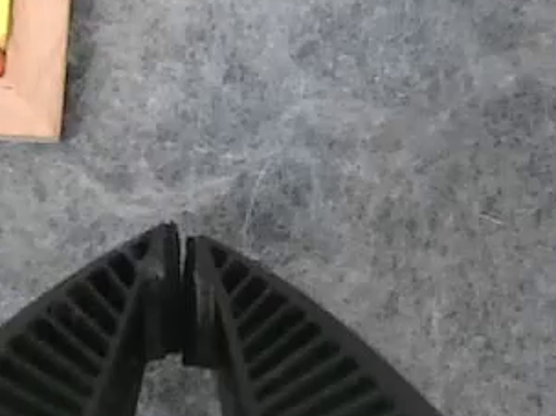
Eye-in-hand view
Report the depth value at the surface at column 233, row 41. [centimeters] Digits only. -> 14.5
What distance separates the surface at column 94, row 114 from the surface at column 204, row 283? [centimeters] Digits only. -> 4.0
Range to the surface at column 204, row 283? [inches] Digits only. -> 4.6
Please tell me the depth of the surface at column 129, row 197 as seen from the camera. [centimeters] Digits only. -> 14.0
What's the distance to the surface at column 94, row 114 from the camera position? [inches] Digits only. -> 5.5
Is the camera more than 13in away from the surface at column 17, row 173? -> nope
